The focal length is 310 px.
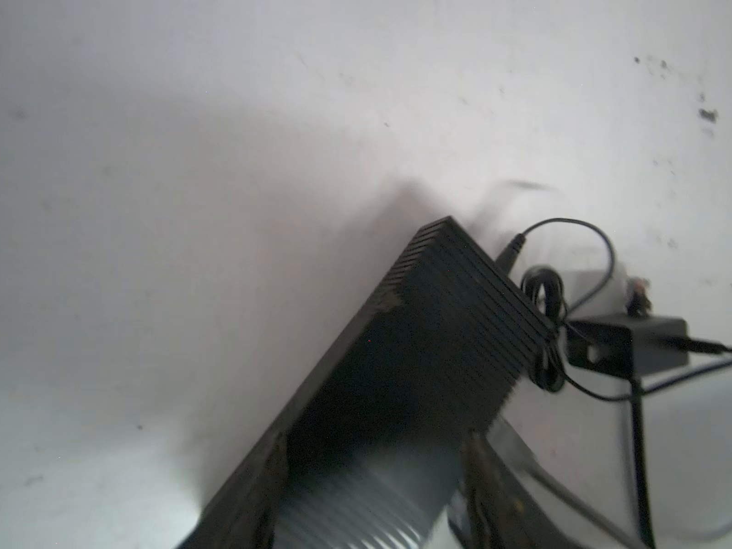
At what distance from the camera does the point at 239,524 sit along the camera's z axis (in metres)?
0.07

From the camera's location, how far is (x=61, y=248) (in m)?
0.10

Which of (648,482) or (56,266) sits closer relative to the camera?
(56,266)

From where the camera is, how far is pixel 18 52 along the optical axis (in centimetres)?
10.3

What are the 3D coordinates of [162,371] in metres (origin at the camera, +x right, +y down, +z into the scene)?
(-0.074, 0.033, 0.114)

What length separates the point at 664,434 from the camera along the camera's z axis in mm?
209

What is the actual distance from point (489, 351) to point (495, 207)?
0.08 meters

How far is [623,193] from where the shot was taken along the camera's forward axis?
0.663 feet

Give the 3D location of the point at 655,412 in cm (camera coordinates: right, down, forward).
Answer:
(19.7, 8.7, 20.7)

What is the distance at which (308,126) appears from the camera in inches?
5.26

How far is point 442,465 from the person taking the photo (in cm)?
11.7

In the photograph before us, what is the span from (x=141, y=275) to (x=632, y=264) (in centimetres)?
27.5

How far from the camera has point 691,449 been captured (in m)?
0.22

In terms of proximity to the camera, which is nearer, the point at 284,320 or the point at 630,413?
the point at 284,320

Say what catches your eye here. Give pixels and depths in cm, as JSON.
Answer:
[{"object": "switch", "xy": [434, 323], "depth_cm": 11.8}, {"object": "small black adapter block", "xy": [624, 342], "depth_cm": 14.9}]

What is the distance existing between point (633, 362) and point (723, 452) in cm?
18.7

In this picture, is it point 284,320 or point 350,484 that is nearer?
point 350,484

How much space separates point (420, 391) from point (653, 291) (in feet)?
0.67
